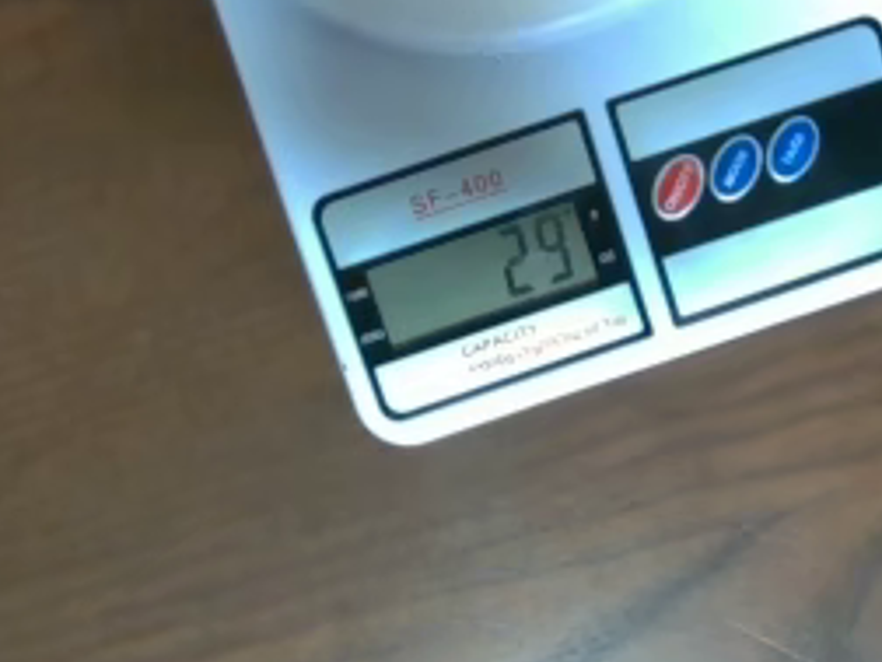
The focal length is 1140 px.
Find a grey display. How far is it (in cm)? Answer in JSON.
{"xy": [512, 264], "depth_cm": 26.9}
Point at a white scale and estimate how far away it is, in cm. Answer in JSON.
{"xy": [607, 173], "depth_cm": 26.7}
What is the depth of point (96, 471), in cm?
28.8
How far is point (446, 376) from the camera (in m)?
0.271
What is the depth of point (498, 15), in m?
0.251
